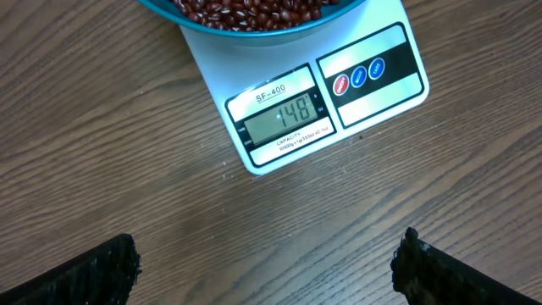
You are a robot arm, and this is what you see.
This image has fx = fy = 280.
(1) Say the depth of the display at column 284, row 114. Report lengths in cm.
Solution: 20.5 centimetres
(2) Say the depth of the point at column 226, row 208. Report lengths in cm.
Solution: 22.6 centimetres
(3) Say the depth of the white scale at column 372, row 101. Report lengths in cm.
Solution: 20.6 centimetres
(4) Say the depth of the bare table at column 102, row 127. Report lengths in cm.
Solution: 22.2 centimetres
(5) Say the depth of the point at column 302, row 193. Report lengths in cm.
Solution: 22.6 centimetres
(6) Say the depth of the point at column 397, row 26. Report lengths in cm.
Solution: 19.8 centimetres
